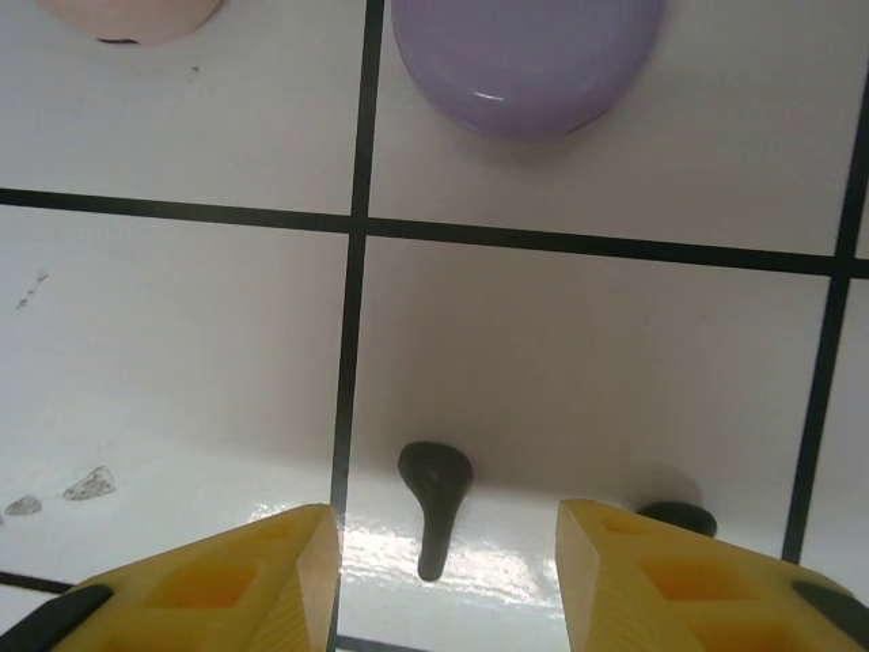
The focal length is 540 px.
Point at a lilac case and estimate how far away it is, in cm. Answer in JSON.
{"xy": [523, 60], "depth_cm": 9.2}
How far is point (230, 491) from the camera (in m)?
0.130
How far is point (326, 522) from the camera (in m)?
0.086
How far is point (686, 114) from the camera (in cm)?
10.7
